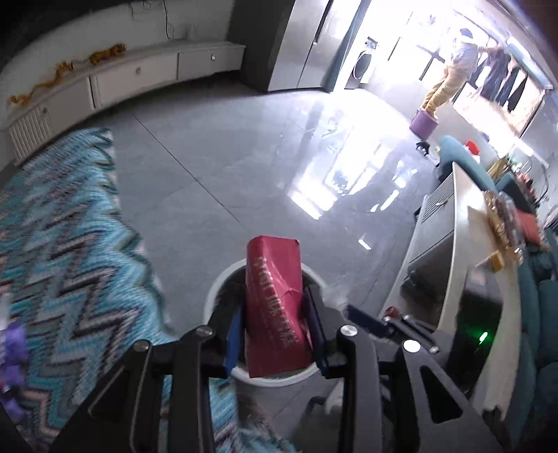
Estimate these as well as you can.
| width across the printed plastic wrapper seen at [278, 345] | 3 cm |
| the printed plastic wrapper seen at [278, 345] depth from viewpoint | 9 cm |
